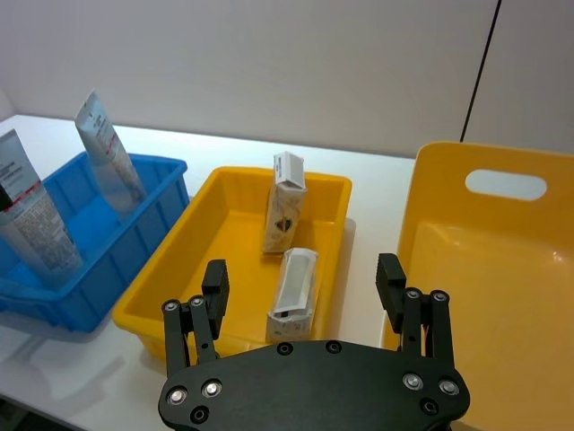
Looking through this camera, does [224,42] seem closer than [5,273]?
No

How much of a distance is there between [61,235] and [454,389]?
396 mm

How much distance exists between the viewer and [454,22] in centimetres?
45.3

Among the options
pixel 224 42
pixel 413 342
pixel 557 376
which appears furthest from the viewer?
pixel 224 42

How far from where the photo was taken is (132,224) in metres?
0.385

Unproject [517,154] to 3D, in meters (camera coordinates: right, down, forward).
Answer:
(0.245, -0.064, 0.372)

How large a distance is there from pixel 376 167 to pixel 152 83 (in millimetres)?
428

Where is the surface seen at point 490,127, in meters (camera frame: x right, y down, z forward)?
(0.303, -0.131, 0.526)

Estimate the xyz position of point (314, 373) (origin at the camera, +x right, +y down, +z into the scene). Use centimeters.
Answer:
(0.8, 5.1, 11.2)

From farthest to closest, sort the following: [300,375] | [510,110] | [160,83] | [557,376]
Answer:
[160,83], [510,110], [557,376], [300,375]

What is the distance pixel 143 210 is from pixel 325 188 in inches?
8.49

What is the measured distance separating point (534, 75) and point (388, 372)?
51.6 centimetres

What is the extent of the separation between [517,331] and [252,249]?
29.6 cm

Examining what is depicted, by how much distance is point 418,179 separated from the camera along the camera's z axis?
1.303 feet

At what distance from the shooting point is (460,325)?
352 millimetres

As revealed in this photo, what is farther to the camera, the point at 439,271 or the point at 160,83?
the point at 160,83

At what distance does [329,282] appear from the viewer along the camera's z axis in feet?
1.030

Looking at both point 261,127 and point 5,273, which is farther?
point 261,127

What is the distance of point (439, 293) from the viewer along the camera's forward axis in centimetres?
15.5

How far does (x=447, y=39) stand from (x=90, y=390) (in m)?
0.578

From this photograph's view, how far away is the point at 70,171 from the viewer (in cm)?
46.5

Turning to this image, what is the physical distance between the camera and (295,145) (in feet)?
2.104

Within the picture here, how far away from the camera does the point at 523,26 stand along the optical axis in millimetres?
434
